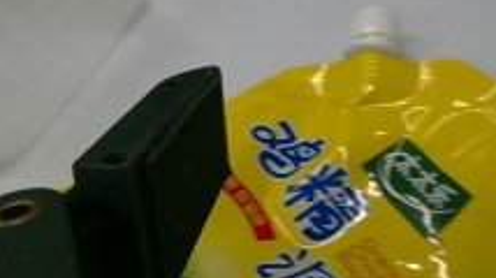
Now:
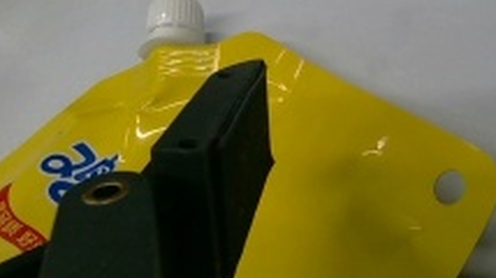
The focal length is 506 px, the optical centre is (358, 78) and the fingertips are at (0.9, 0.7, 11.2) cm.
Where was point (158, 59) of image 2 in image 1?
[363, 63]
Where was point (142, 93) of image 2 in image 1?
[347, 90]
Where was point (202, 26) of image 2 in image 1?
[401, 43]
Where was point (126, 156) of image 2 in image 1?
[333, 142]
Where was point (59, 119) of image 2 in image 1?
[256, 93]
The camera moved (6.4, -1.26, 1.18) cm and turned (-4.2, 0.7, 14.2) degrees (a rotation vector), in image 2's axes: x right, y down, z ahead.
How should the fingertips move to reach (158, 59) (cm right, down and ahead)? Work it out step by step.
Match in image 1: (363, 63)
Lens distortion: small
Corrected for the turn = (363, 63) rotated by (4.2, -0.7, -14.2) degrees = (348, 26)
Parallax in x = 348 - 158 = 190 px
Pixels from centre = 348 - 358 = -10 px
Depth = (focal length * move right - pixels from centre * move ahead) / parallax = (506 * 6.4 - (-10) * 1.18) / 190 = (3238.4 - (-11.8)) / 190 = 3250.2 / 190 = 17.1 cm
Right of the camera = (x - centre x) * depth / focal length = (158 - 358) * 17.1 / 506 = -6.8 cm
Down from the camera = (y - centre y) * depth / focal length = (59 - 78) * 17.1 / 506 = -0.6 cm
Offset = (right, down, depth) - fingertips = (-6.8, -0.6, 17.1) - (0.9, 0.7, 11.2) = (-7.7, -1.3, 5.9) cm
Between the fingers? no
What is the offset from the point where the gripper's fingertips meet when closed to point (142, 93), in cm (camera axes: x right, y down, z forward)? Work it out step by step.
Match in image 1: (347, 90)
Lens distortion: small
Corrected for the turn = (347, 90) rotated by (4.2, -0.7, -14.2) degrees = (340, 56)
Parallax in x = 340 - 142 = 198 px
Pixels from centre = 340 - 358 = -18 px
Depth = (focal length * move right - pixels from centre * move ahead) / parallax = (506 * 6.4 - (-18) * 1.18) / 198 = (3238.4 - (-21.24)) / 198 = 3259.64 / 198 = 16.5 cm
Right of the camera = (x - centre x) * depth / focal length = (142 - 358) * 16.5 / 506 = -7.0 cm
Down from the camera = (y - centre y) * depth / focal length = (93 - 78) * 16.5 / 506 = 0.5 cm
Offset = (right, down, depth) - fingertips = (-7.0, 0.5, 16.5) - (0.9, 0.7, 11.2) = (-7.9, -0.2, 5.3) cm
Between the fingers? no
